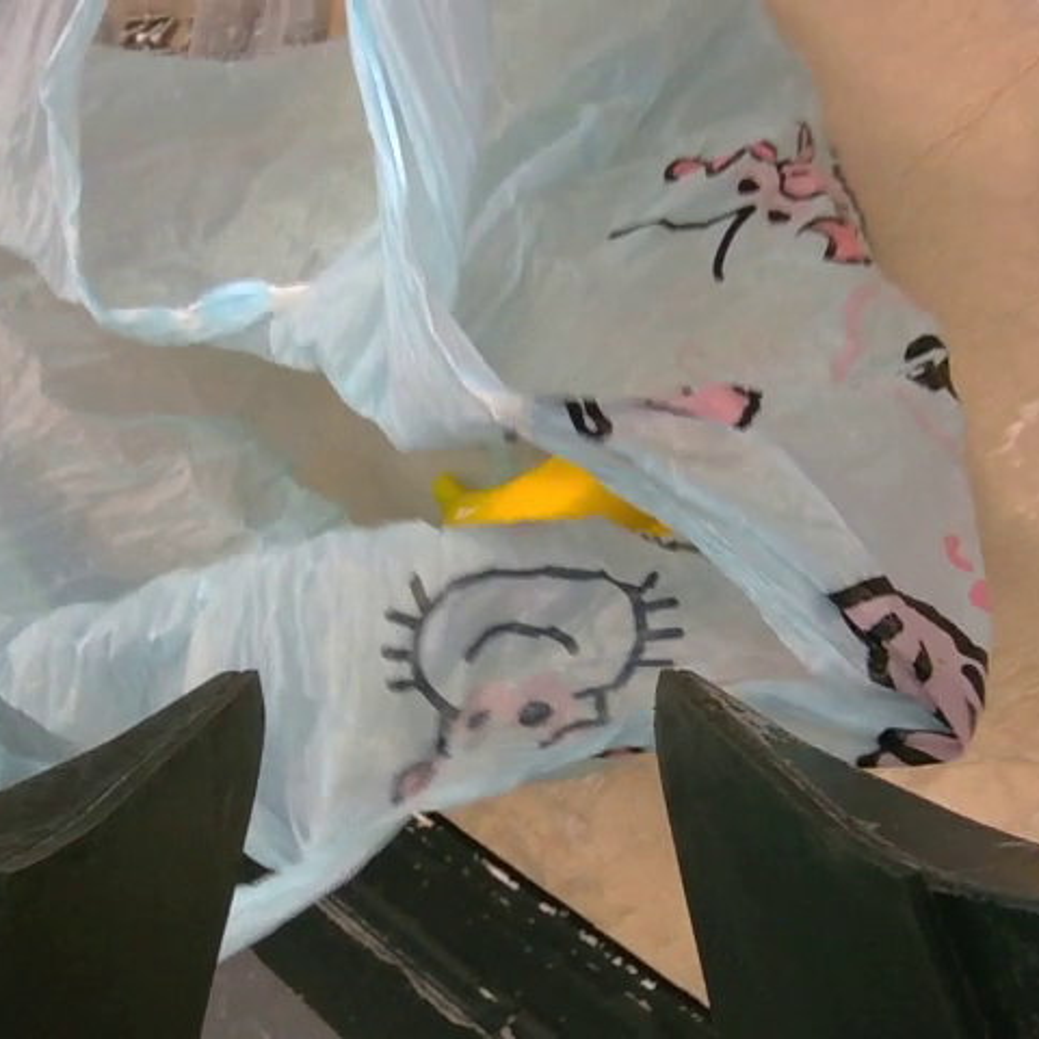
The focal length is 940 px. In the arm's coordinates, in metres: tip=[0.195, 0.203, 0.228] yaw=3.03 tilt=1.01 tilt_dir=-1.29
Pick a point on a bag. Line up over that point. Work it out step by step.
Bag: at (399, 189)
Going straight down, the gripper lands at: (590, 679)
Error right in the picture ≈ -0.011 m
Error up in the picture ≈ 0.086 m
Picture right, in the arm's axes = (cos(yaw), sin(yaw)) = (cos(3.03), sin(3.03)) = (-0.994, 0.111)
Picture up, in the arm's axes = (-sin(yaw), cos(yaw)) = (-0.111, -0.994)
Move = error right · picture right + error up · picture up = -0.011 · (-0.994, 0.111) + 0.086 · (-0.111, -0.994) = (0.001, -0.087) m
Target = tip + move = (0.195, 0.203) + (0.001, -0.087) = (0.196, 0.116) m
Distance to move = √(0.001² + (-0.087)²) = 0.087 m
Lined up before moving (within 0.02 m)? 0.087 ≥ 0.02, so no
